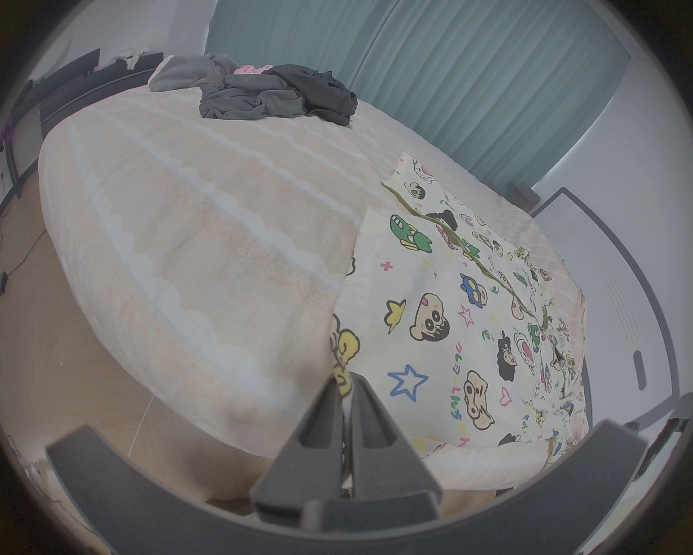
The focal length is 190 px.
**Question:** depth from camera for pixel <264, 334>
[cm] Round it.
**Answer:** 10 cm

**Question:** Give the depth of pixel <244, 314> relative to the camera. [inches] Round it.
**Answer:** 4 in

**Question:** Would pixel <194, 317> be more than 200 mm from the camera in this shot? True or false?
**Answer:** false

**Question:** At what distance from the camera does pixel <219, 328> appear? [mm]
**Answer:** 87 mm

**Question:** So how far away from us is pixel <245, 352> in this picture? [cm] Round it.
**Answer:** 9 cm

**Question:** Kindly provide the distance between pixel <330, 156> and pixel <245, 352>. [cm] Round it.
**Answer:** 26 cm

